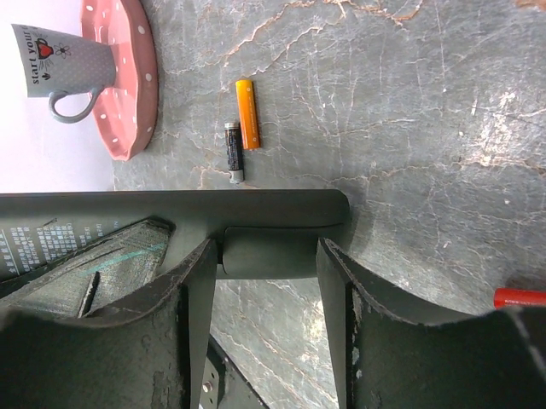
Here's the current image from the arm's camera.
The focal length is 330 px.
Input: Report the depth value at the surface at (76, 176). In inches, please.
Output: roughly 21.1 inches
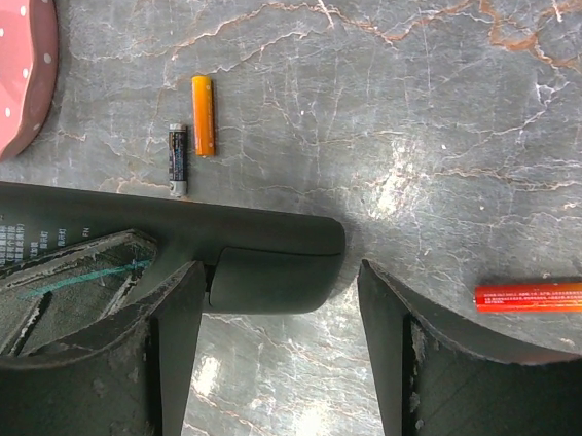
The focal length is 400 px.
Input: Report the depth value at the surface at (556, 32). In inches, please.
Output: roughly 5.7 inches
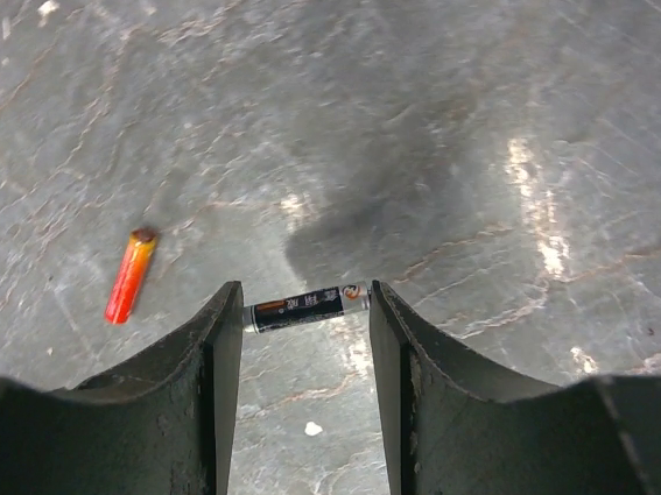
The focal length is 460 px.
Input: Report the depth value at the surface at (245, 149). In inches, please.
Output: roughly 6.7 inches
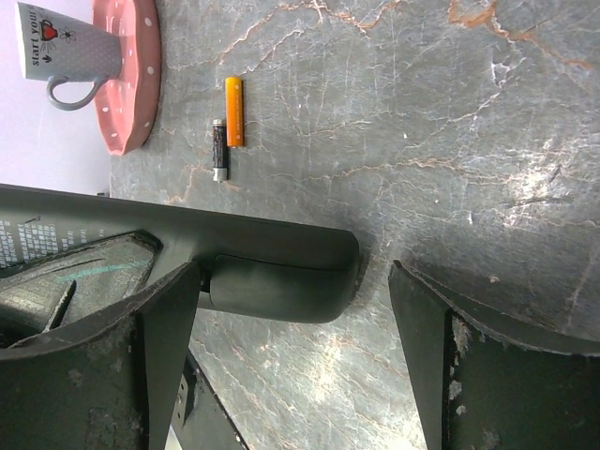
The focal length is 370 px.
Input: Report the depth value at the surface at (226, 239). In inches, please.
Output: roughly 5.9 inches
